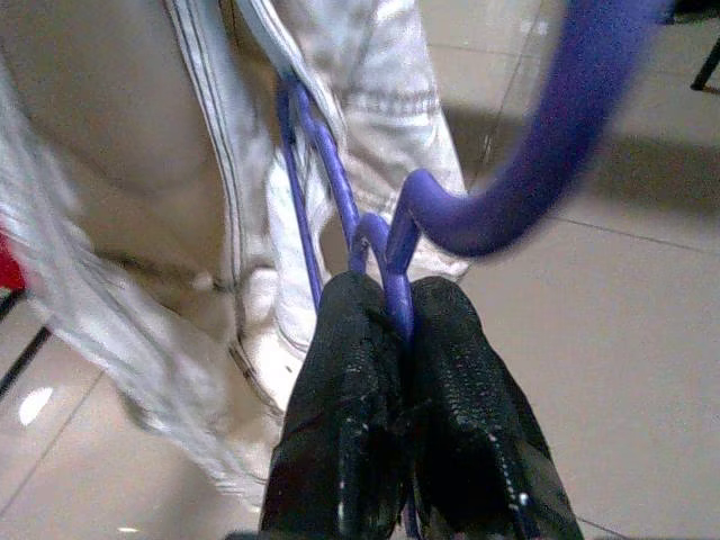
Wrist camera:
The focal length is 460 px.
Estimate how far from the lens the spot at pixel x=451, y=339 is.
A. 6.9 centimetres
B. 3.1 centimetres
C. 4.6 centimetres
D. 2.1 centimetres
A.
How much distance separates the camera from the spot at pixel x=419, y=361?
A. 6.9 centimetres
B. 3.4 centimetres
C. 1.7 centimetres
A.
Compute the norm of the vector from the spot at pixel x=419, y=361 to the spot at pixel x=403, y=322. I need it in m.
0.008 metres
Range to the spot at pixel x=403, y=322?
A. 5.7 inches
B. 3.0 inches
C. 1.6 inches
B.
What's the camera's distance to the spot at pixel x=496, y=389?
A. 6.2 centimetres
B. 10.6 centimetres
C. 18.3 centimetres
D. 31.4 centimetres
A.
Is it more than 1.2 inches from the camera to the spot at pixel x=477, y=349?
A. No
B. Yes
B.
